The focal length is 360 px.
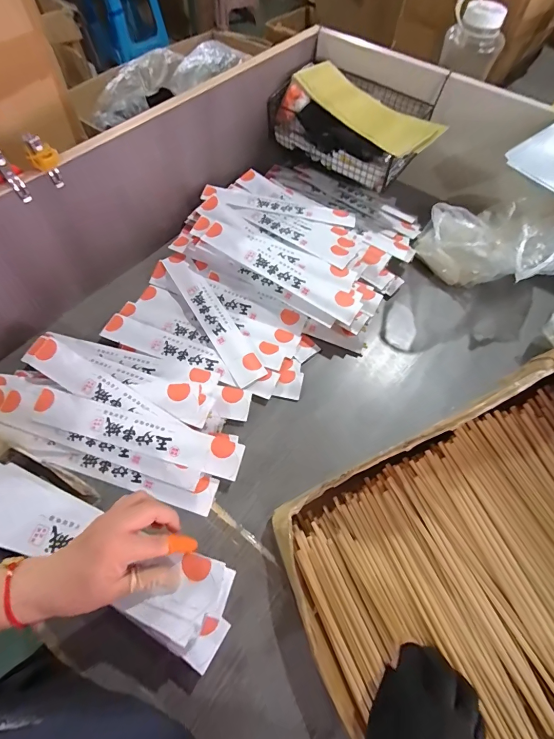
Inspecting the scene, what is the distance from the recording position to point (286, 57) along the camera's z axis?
0.640 meters

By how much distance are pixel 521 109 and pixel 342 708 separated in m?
0.879

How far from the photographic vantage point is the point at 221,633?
0.364 metres

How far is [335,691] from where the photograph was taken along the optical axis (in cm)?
33.8

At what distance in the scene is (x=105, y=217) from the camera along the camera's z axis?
1.807 feet

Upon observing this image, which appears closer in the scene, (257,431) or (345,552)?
(345,552)

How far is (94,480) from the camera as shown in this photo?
17.75 inches

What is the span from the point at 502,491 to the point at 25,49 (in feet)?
2.676

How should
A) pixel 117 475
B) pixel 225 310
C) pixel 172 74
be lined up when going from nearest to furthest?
pixel 117 475 → pixel 225 310 → pixel 172 74

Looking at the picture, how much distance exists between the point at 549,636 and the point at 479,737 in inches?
4.48

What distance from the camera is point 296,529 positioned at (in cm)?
40.9

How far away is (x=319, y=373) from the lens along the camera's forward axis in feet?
1.795

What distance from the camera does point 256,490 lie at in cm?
45.9

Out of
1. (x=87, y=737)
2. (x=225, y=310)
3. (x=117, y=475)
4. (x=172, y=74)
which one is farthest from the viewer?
(x=172, y=74)

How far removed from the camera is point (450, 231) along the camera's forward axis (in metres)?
0.581

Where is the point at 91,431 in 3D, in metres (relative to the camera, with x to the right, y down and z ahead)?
(-0.239, 0.079, 0.457)

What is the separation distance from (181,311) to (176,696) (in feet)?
1.581

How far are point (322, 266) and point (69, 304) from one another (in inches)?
16.50

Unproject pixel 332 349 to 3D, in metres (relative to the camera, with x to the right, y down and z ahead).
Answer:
(0.088, -0.031, 0.564)

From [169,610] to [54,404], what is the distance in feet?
0.958

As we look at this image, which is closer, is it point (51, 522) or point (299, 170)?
point (51, 522)

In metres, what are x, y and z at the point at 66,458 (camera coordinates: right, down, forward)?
(-0.273, 0.115, 0.461)

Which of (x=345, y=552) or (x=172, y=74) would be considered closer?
(x=345, y=552)
